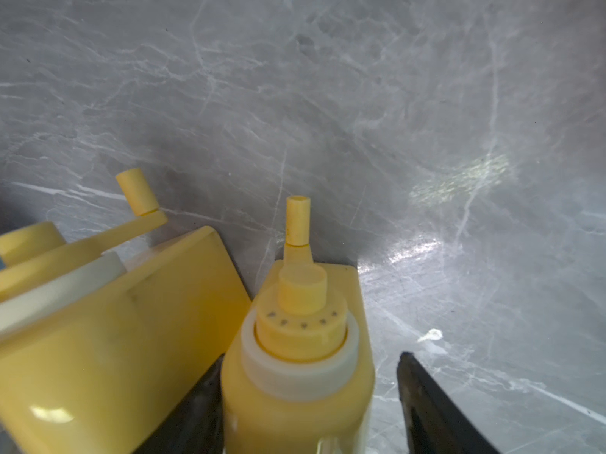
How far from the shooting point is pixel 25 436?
2.95 inches

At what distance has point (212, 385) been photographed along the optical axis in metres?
0.080

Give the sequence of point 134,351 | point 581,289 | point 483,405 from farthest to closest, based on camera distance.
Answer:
point 483,405 > point 581,289 > point 134,351

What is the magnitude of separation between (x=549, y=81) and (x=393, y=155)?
69mm

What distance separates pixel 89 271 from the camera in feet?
0.270

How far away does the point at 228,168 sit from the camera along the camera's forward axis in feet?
0.441

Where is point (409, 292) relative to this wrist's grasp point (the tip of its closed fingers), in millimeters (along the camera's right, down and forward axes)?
(53, -15, 42)

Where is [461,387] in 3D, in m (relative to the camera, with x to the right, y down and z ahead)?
(0.097, 0.091, 0.150)

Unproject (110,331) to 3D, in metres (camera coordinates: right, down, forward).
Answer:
(-0.056, 0.028, 0.078)

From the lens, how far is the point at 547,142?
0.108 meters

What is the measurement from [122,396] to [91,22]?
0.497 ft

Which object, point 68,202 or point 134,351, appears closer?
point 134,351

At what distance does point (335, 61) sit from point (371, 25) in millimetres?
20

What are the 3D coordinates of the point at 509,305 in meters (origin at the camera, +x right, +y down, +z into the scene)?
(0.112, 0.039, 0.132)

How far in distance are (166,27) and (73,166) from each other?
88 mm

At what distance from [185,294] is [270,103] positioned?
0.289ft

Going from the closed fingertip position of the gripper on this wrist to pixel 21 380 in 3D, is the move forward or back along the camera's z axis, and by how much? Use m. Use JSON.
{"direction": "back", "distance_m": 0.026}

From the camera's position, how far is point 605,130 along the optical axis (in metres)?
0.103

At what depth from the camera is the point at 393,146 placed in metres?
0.119

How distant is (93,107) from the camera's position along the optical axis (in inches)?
5.35

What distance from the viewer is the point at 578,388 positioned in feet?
0.457

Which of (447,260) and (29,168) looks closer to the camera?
(447,260)

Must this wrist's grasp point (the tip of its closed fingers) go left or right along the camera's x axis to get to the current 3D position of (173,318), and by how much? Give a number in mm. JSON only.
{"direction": "left", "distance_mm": 53}

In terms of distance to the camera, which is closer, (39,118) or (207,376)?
(207,376)

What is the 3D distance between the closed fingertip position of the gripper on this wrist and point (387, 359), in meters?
0.077

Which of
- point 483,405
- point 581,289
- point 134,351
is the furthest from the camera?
point 483,405

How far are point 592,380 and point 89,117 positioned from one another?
30.5cm
